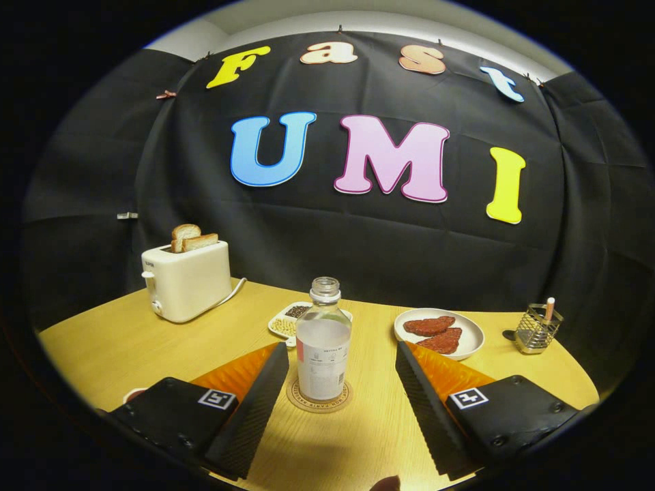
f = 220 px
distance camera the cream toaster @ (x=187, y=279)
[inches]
15.4
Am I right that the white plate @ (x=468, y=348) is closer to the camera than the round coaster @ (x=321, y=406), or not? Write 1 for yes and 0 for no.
0
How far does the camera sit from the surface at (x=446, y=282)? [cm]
62.9
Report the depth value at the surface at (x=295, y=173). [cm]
67.7
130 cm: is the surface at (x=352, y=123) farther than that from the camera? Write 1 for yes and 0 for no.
0
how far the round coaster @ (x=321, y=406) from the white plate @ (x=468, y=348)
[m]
0.294
